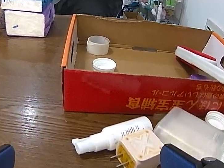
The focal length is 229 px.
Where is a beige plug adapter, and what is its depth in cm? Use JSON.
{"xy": [138, 153], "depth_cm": 22.9}
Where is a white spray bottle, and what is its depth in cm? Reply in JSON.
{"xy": [114, 135], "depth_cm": 25.7}
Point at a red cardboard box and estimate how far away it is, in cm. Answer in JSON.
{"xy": [150, 96], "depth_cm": 30.1}
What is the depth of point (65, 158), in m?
0.257
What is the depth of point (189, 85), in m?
0.289
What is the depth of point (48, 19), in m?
0.540
